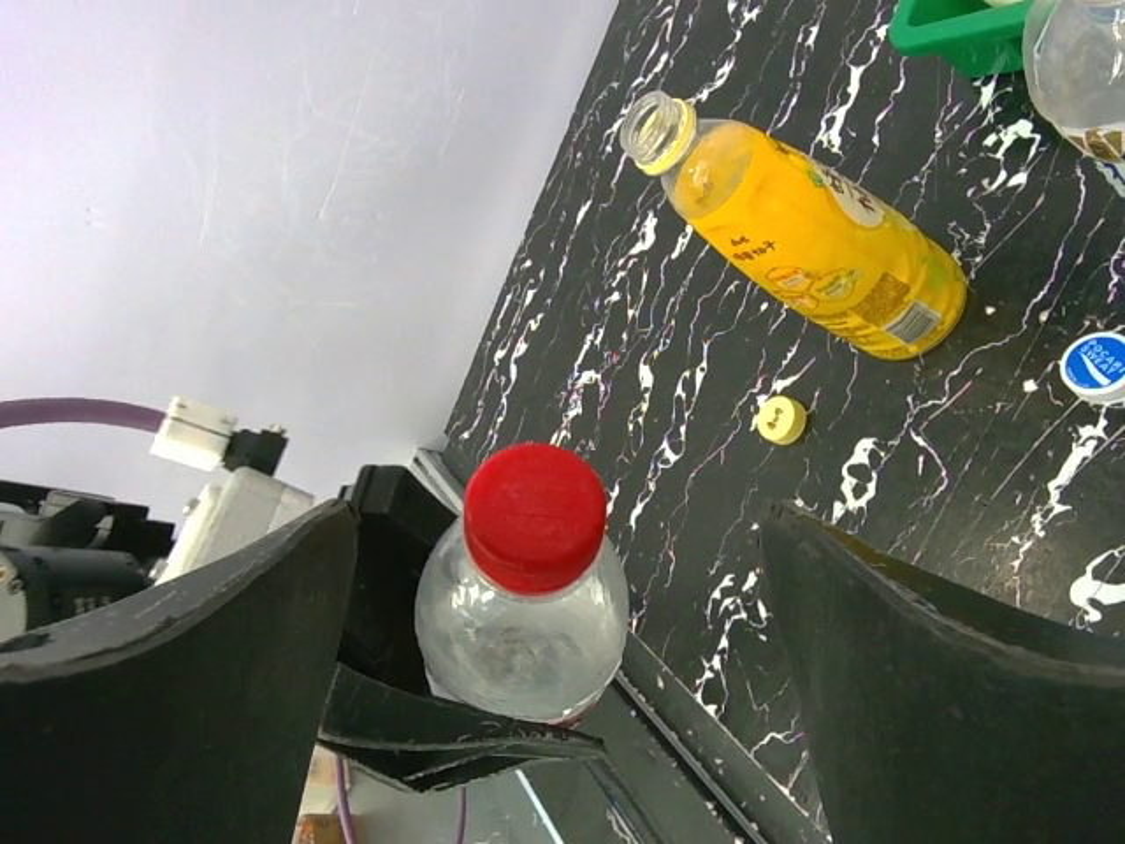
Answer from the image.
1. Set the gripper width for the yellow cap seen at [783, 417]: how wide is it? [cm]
Roughly 3.1 cm
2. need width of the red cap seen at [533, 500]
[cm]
Roughly 2.9 cm
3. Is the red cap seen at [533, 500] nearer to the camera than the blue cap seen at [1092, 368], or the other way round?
The red cap
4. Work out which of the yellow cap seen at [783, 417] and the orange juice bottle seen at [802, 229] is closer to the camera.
The orange juice bottle
